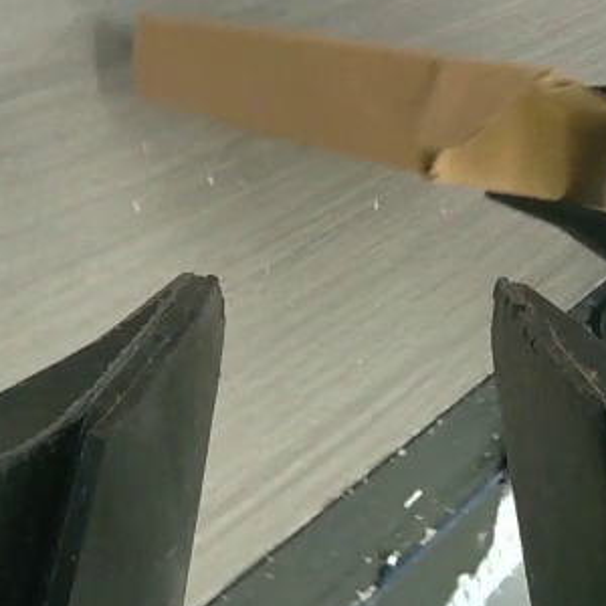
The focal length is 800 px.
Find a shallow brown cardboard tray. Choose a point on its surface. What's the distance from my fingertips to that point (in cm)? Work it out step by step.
Where the fingertips would meet: pixel (355, 295), depth ≈ 14.9 cm
Shallow brown cardboard tray: pixel (508, 128), depth ≈ 22.4 cm
Ahead = object depth − fingertip depth = 22.4 − 14.9 = 7.5 cm
Right of the fingertips ≈ 4.1 cm
Down from the fingertips ≈ -3.8 cm
Distance = √(ahead² + right² + down²) = √(7.5² + 4.1² + (-3.8)²) = 9.4 cm
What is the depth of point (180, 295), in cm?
13.0
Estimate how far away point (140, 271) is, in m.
0.311
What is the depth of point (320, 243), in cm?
37.2
